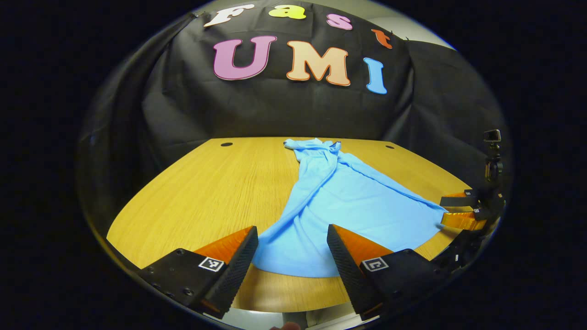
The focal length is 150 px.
Which is further into the scene, the point at <280, 97> or the wooden worktop at <206, 183>?
Answer:
point at <280, 97>
does the point at <257, 213> sit further than 0.12 m away from the lens
Answer:
Yes.
Which object, the point at <246, 264> or the point at <351, 184>, has more distance to the camera?
Answer:
point at <351, 184>
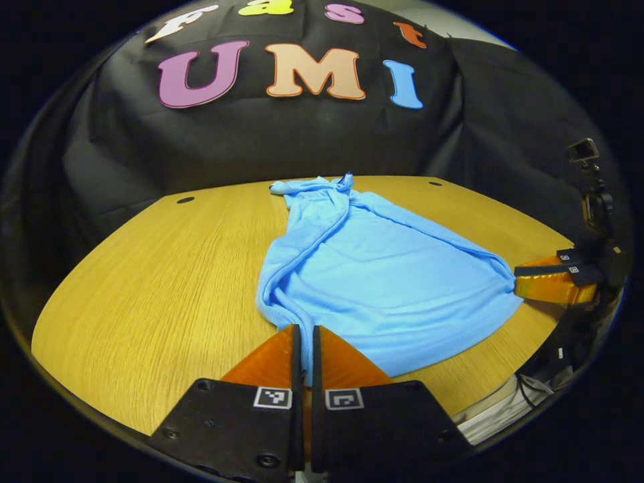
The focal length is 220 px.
Which is further into the scene, the black cloth wall at <284, 140> or the wooden table at <149, 288>?
Answer:
black cloth wall
does the light blue shirt at <378, 276> sit further than 0.4 m away from the lens
Answer:
No.
Which object, the point at <298, 254> or the point at <363, 147>, has more distance to the camera?
Answer:
point at <363, 147>
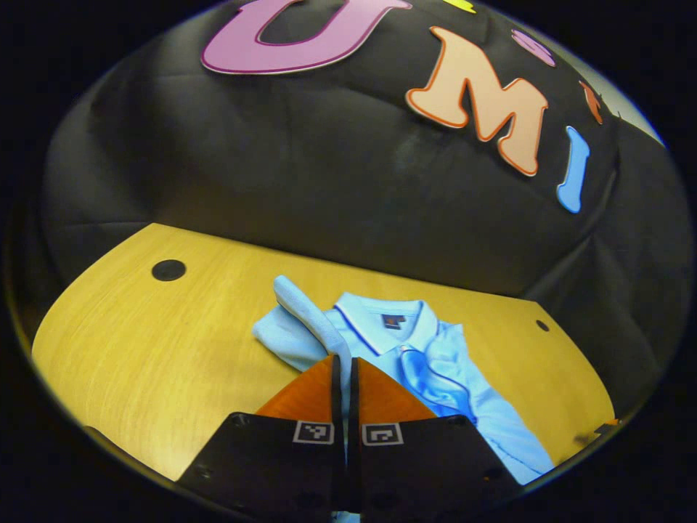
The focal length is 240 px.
Which is further into the scene, the sleeve at <310, 312> or the point at <279, 179>?
Answer:
point at <279, 179>
does the point at <271, 379> sit further than 0.1 m away from the lens
Answer:
Yes.
Which object, the point at <459, 142> or the point at <348, 258>, has more distance to the camera?
Answer:
point at <348, 258>
